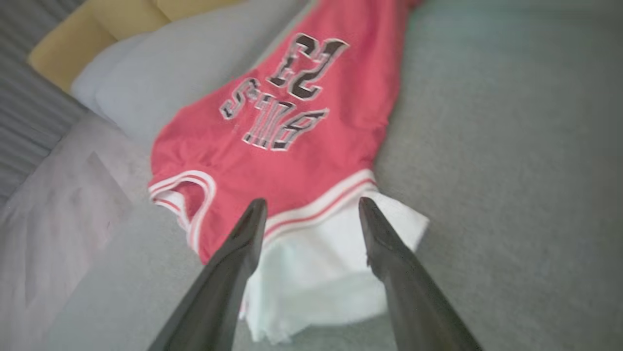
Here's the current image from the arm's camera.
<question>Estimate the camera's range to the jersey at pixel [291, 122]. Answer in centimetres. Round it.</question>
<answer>24 cm</answer>
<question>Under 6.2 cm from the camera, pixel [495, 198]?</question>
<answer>no</answer>
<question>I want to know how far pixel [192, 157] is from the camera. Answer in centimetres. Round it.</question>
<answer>29 cm</answer>
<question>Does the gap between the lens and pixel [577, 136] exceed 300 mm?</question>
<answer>no</answer>
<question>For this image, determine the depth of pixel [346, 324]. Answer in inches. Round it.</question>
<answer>6 in</answer>
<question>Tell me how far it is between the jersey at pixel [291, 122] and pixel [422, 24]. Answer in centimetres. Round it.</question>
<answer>16 cm</answer>
